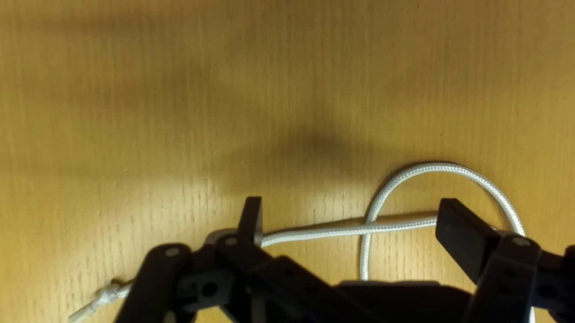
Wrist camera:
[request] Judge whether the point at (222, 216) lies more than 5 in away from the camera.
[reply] yep
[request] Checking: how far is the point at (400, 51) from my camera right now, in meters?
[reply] 0.222 m
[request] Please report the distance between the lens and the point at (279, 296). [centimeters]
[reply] 8.4 cm
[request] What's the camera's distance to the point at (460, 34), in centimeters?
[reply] 22.6 cm
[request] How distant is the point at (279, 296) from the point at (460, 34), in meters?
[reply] 0.222 m
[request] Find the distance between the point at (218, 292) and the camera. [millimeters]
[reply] 114 mm
